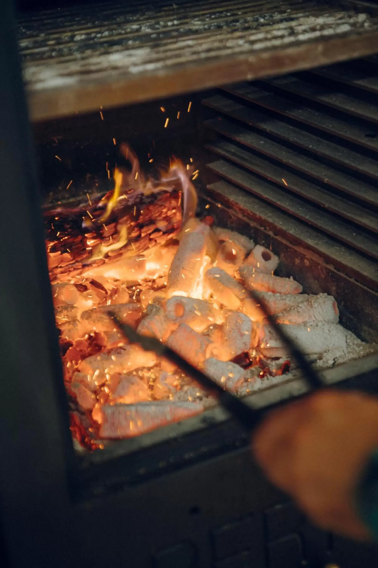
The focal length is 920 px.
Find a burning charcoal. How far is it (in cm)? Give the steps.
Pixel: (143, 417)
Opposite edges: (101, 425), (201, 406)
Size in the image = sqrt((201 - 101)**2 + (425 - 406)**2) = 102 px
Actual size ~ 12.0 cm
Depth = focal length * actual size / size in the image = 920 * 12.0 / 102 = 108.2 cm
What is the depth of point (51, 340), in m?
0.880
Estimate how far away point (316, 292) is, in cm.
131.8
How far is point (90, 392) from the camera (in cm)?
114.7
